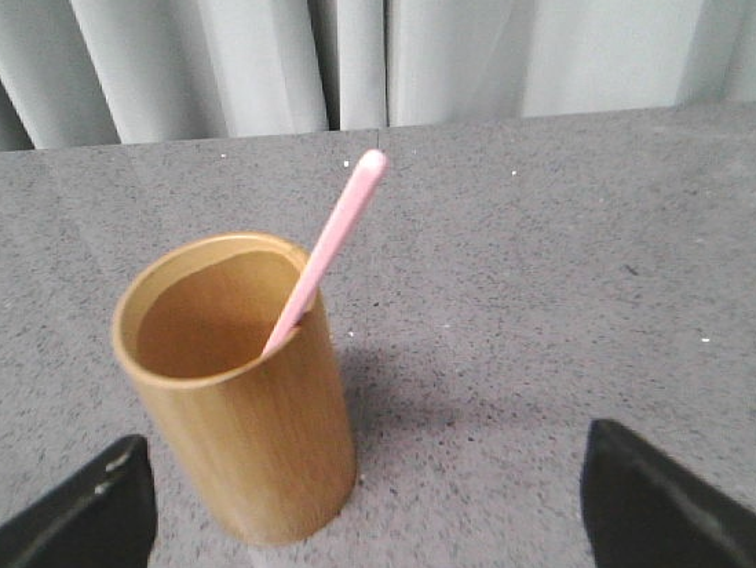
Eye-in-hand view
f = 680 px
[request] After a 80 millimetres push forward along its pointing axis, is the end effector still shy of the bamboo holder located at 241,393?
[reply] Yes
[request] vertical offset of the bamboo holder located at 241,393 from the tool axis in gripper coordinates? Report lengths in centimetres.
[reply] 4.7 centimetres down
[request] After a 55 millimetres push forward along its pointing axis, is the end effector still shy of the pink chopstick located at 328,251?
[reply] Yes
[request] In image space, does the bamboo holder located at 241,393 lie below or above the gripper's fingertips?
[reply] Above
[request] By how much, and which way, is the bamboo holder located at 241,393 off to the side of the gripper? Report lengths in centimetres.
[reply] 4.7 centimetres left
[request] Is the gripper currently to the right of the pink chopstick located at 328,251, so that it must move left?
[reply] Yes
